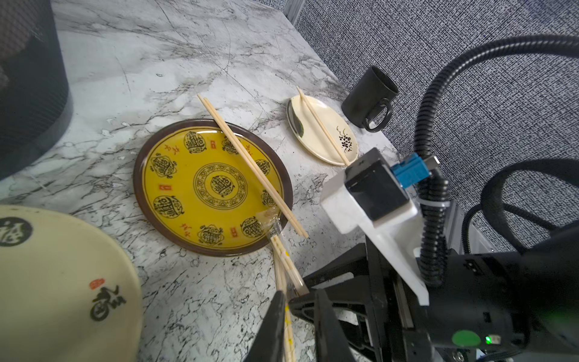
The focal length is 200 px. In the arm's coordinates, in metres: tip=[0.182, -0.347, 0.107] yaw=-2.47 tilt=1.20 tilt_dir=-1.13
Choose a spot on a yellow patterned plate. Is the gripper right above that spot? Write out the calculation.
Yellow patterned plate: at (202, 195)
Spot straight below the gripper: (235, 322)
Error right in the image ≈ -0.052 m
Error up in the image ≈ 0.094 m
Image right, in the arm's axes = (cos(yaw), sin(yaw)) = (cos(-2.47), sin(-2.47)) = (-0.783, -0.622)
Image up, in the arm's axes = (-sin(yaw), cos(yaw)) = (0.622, -0.783)
Move = error right × image right + error up × image up = -0.052 × (-0.783, -0.622) + 0.094 × (0.622, -0.783) = (0.099, -0.041) m
Target = tip + move = (0.182, -0.347) + (0.099, -0.041) = (0.281, -0.388) m
Distance to move = √(0.099² + (-0.041)²) = 0.107 m
Lined up (within 0.02 m)? 0.107 ≥ 0.02, so no
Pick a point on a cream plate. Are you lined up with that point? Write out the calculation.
Cream plate: at (314, 140)
Spot straight below the gripper: (235, 322)
Error right in the image ≈ 0.085 m
Error up in the image ≈ 0.244 m
Image right, in the arm's axes = (cos(yaw), sin(yaw)) = (cos(-2.47), sin(-2.47)) = (-0.783, -0.622)
Image up, in the arm's axes = (-sin(yaw), cos(yaw)) = (0.622, -0.783)
Move = error right × image right + error up × image up = 0.085 × (-0.783, -0.622) + 0.244 × (0.622, -0.783) = (0.085, -0.244) m
Target = tip + move = (0.182, -0.347) + (0.085, -0.244) = (0.267, -0.591) m
Distance to move = √(0.085² + (-0.244)²) = 0.258 m
Lined up (within 0.02 m)? 0.258 ≥ 0.02, so no
